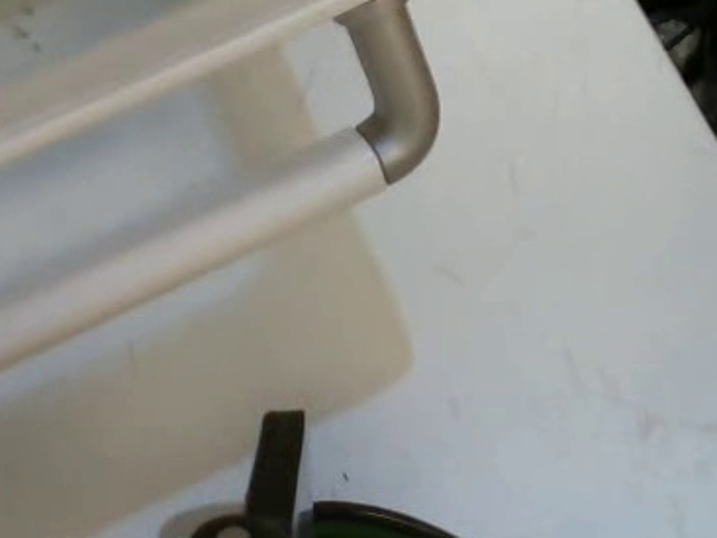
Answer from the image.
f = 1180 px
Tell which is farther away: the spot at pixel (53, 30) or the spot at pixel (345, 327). spot at pixel (53, 30)
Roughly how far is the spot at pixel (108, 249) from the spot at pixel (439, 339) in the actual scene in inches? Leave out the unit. 5.4
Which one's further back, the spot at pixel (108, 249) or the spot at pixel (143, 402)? spot at pixel (143, 402)
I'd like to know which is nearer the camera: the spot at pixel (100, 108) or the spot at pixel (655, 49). spot at pixel (100, 108)
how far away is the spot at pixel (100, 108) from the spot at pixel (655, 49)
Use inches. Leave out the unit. 9.6
